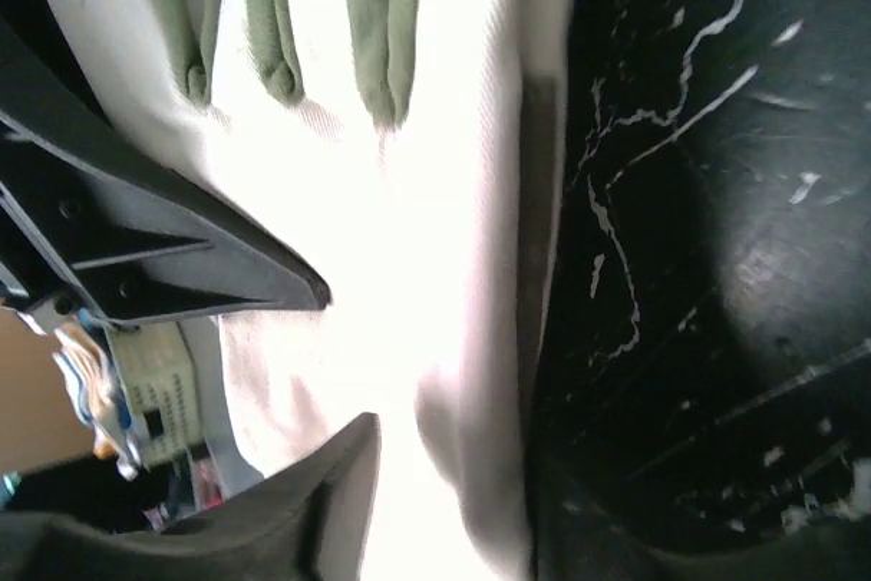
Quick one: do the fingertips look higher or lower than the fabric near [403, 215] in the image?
lower

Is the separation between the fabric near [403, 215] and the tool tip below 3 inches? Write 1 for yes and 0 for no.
1

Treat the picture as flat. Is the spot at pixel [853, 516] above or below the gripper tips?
below

